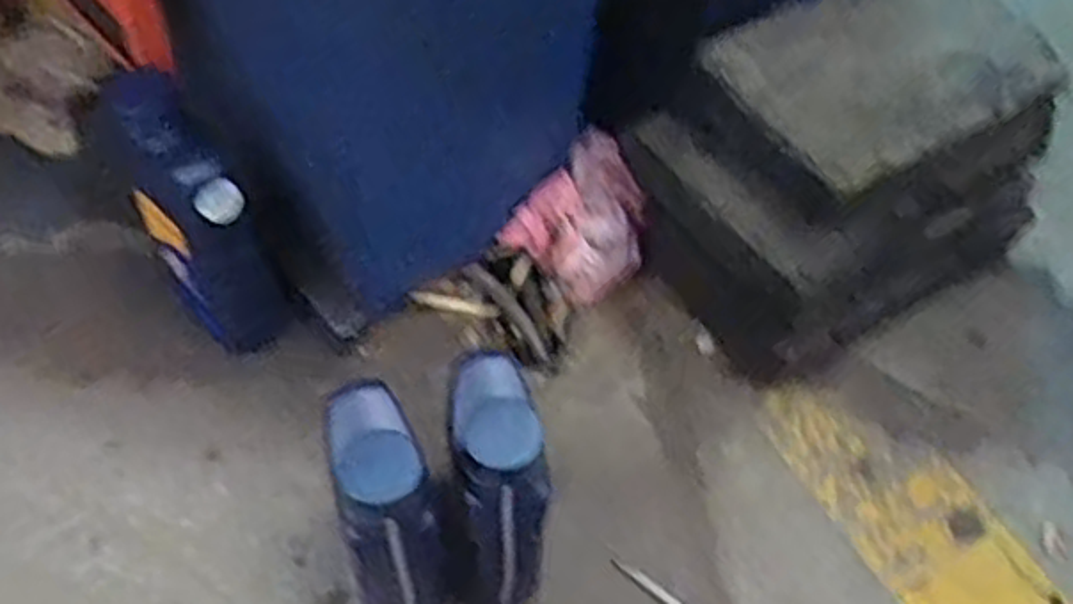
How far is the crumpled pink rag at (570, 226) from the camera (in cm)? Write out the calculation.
Edges: (604, 131), (501, 247)
Actual span ~ 13.8 cm
Span in the image = sqrt((604 - 501)**2 + (247 - 131)**2) = 155 px
Focal length ~ 1010 px
Distance = focal length * actual span / span in the image = 1010 * 13.8 / 155 = 89.9 cm
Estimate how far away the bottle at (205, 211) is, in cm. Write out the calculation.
Edges: (117, 76), (264, 344)
Actual span ~ 23.8 cm
Span in the image = sqrt((264 - 117)**2 + (344 - 76)**2) = 306 px
Distance = focal length * actual span / span in the image = 1010 * 23.8 / 306 = 78.6 cm
